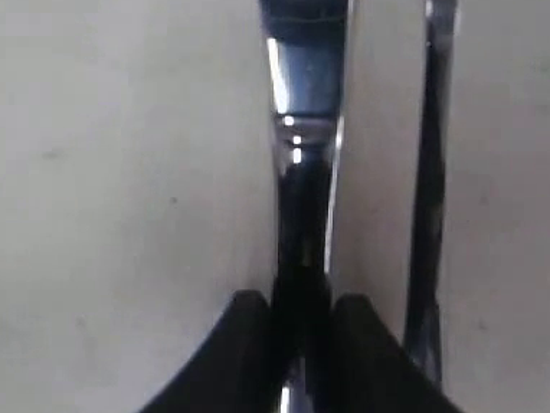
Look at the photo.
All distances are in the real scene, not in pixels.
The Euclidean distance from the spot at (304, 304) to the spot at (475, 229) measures 1.3 inches.
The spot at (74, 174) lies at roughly 5.3 inches from the camera.
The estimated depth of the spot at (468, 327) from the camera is 5.3 inches.
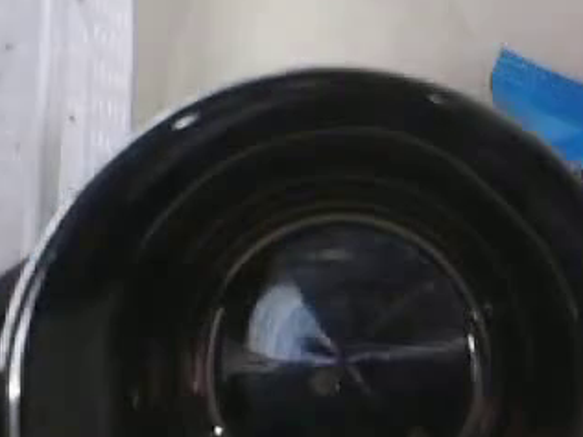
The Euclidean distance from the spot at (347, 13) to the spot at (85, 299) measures 7.3 inches.
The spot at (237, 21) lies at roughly 10.7 inches from the camera.
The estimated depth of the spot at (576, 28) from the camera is 10.3 inches.
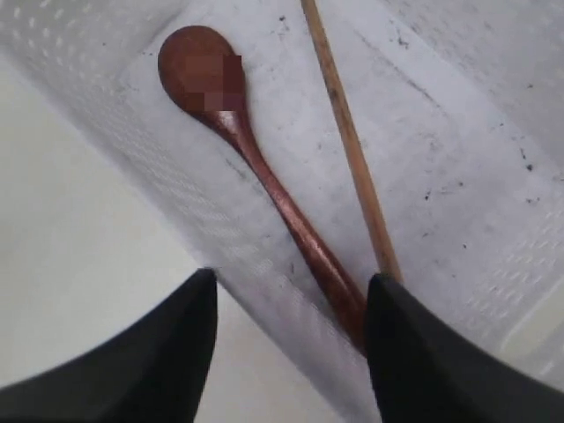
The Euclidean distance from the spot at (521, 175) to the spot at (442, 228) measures 1.8 inches.
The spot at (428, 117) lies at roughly 8.3 inches from the camera.
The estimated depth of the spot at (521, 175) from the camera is 8.1 inches.
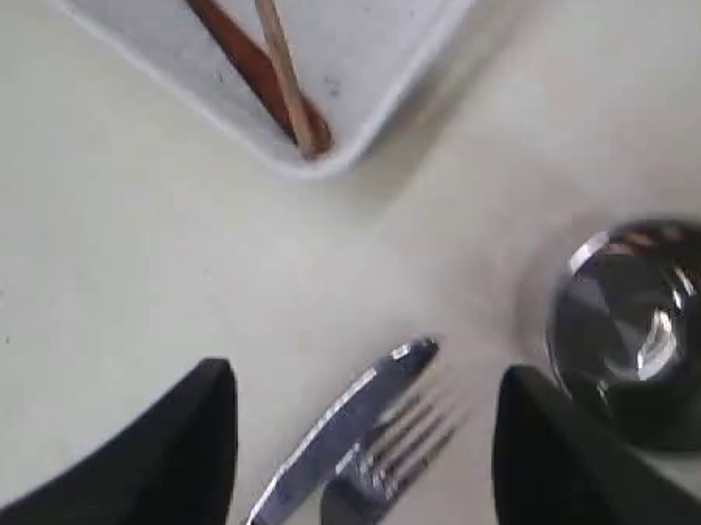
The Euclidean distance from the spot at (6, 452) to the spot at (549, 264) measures 9.2 inches.
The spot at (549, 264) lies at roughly 11.8 inches from the camera.
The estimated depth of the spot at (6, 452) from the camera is 12.7 inches.
